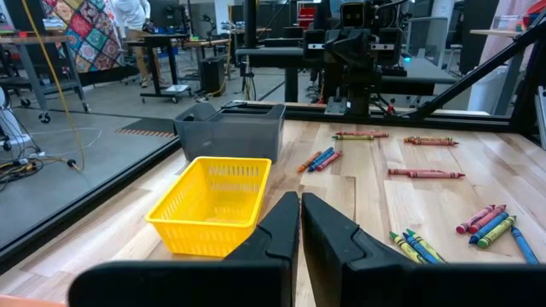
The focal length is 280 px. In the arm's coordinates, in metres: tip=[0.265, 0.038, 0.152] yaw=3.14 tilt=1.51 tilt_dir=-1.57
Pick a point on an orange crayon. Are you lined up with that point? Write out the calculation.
Orange crayon: pixel (305, 165)
Spot straight below the gripper: below the picture
Gap right in the picture ~ 0.040 m
Gap up in the picture ~ 0.357 m
Picture right, in the arm's axes = (cos(yaw), sin(yaw)) = (cos(3.14), sin(3.14)) = (-1.000, 0.002)
Picture up, in the arm's axes = (-sin(yaw), cos(yaw)) = (-0.002, -1.000)
Move = gap right * picture right + gap up * picture up = 0.040 * (-1.000, 0.002) + 0.357 * (-0.002, -1.000) = (-0.041, -0.357) m
Target = tip + move = (0.265, 0.038) + (-0.041, -0.357) = (0.224, -0.319) m
Length of the move = sqrt((-0.041)**2 + (-0.357)**2) = 0.359 m
Lined up (within 0.02 m)? 0.359 >= 0.02, so no
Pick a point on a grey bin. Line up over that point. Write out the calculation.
Grey bin: pixel (217, 133)
Spot straight below the gripper: below the picture
Gap right in the picture ~ -0.116 m
Gap up in the picture ~ 0.370 m
Picture right, in the arm's axes = (cos(yaw), sin(yaw)) = (cos(3.14), sin(3.14)) = (-1.000, 0.002)
Picture up, in the arm's axes = (-sin(yaw), cos(yaw)) = (-0.002, -1.000)
Move = gap right * picture right + gap up * picture up = -0.116 * (-1.000, 0.002) + 0.370 * (-0.002, -1.000) = (0.115, -0.370) m
Target = tip + move = (0.265, 0.038) + (0.115, -0.370) = (0.380, -0.332) m
Length of the move = sqrt(0.115**2 + (-0.370)**2) = 0.387 m
Already lined up (within 0.02 m)? 0.387 >= 0.02, so no
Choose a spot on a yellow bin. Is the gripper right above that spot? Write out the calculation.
Yellow bin: pixel (232, 182)
Spot straight below the gripper: below the picture
Gap right in the picture ~ -0.077 m
Gap up in the picture ~ 0.269 m
Picture right, in the arm's axes = (cos(yaw), sin(yaw)) = (cos(3.14), sin(3.14)) = (-1.000, 0.002)
Picture up, in the arm's axes = (-sin(yaw), cos(yaw)) = (-0.002, -1.000)
Move = gap right * picture right + gap up * picture up = -0.077 * (-1.000, 0.002) + 0.269 * (-0.002, -1.000) = (0.076, -0.269) m
Target = tip + move = (0.265, 0.038) + (0.076, -0.269) = (0.341, -0.231) m
Length of the move = sqrt(0.076**2 + (-0.269)**2) = 0.280 m
Lined up (within 0.02 m)? 0.280 >= 0.02, so no
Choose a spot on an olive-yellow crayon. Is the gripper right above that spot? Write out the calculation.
Olive-yellow crayon: pixel (408, 248)
Spot straight below the gripper: below the picture
Gap right in the picture ~ 0.135 m
Gap up in the picture ~ 0.147 m
Picture right, in the arm's axes = (cos(yaw), sin(yaw)) = (cos(3.14), sin(3.14)) = (-1.000, 0.002)
Picture up, in the arm's axes = (-sin(yaw), cos(yaw)) = (-0.002, -1.000)
Move = gap right * picture right + gap up * picture up = 0.135 * (-1.000, 0.002) + 0.147 * (-0.002, -1.000) = (-0.135, -0.147) m
Target = tip + move = (0.265, 0.038) + (-0.135, -0.147) = (0.130, -0.109) m
Length of the move = sqrt((-0.135)**2 + (-0.147)**2) = 0.200 m
Lined up (within 0.02 m)? 0.200 >= 0.02, so no
